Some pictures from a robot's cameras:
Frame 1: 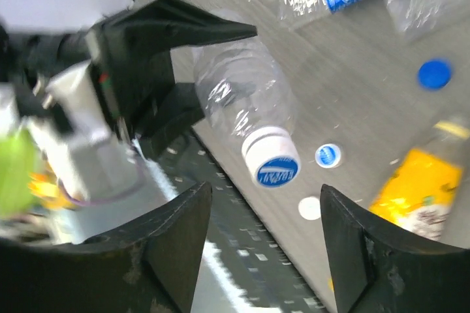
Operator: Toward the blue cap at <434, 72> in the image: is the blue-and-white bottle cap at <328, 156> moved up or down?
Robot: up
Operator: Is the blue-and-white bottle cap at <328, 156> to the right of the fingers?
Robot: Yes
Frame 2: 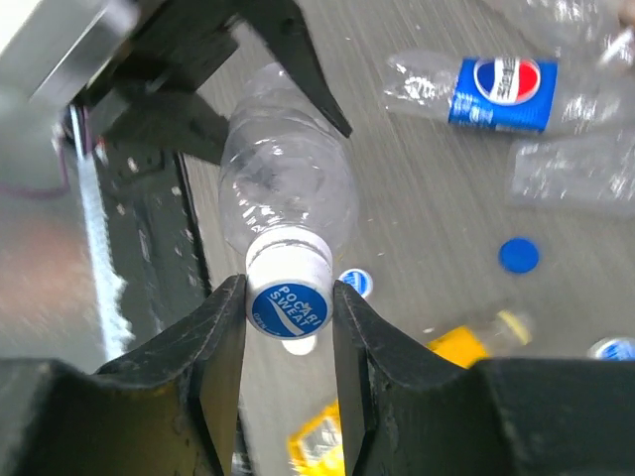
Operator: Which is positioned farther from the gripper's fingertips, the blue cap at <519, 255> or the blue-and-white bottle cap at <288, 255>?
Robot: blue cap
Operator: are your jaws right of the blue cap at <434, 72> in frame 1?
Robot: No
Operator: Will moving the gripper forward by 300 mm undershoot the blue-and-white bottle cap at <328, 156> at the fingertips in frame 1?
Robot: No
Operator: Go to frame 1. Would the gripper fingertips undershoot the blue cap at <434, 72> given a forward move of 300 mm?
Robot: No
